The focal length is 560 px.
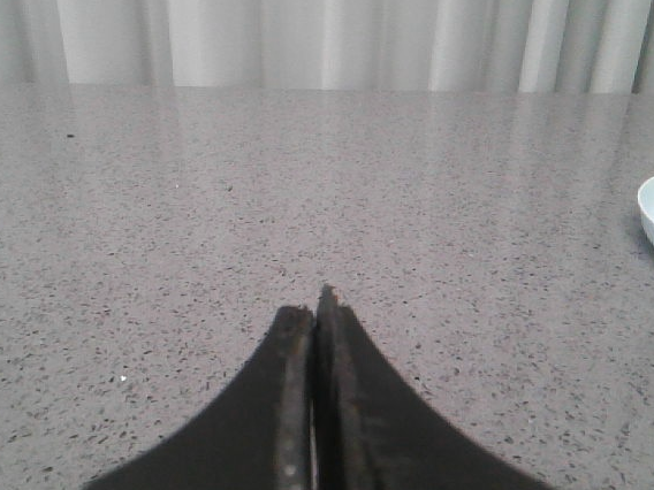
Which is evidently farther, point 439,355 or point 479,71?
point 479,71

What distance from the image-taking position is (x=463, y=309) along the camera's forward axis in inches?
10.55

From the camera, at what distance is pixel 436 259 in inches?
12.23

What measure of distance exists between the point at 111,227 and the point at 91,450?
177 mm

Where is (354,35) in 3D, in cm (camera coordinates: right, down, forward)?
(3.2, -25.1, 66.6)

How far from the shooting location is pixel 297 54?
682 mm

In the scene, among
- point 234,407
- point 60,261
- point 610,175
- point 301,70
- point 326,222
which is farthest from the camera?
point 301,70

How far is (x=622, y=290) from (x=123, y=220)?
0.927ft

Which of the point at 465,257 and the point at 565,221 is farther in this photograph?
the point at 565,221

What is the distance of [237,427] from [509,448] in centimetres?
15.3

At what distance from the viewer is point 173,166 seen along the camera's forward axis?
43.7 centimetres

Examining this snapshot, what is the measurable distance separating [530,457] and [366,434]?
0.481 ft

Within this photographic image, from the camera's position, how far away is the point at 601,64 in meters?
0.68

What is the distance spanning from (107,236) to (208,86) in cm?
40.6

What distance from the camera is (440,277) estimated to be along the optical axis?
0.964 feet

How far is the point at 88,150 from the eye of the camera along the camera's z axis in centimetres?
46.9

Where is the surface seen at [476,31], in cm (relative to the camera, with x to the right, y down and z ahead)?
(17.7, -25.3, 66.5)

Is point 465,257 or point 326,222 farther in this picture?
point 326,222

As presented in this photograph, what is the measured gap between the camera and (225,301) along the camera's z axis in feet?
0.89

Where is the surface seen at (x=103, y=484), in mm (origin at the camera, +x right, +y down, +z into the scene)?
(-22, 23, 57)

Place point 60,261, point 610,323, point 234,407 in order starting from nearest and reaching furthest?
point 234,407
point 610,323
point 60,261

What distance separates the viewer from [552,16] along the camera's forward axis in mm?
642

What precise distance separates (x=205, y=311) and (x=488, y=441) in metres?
0.13
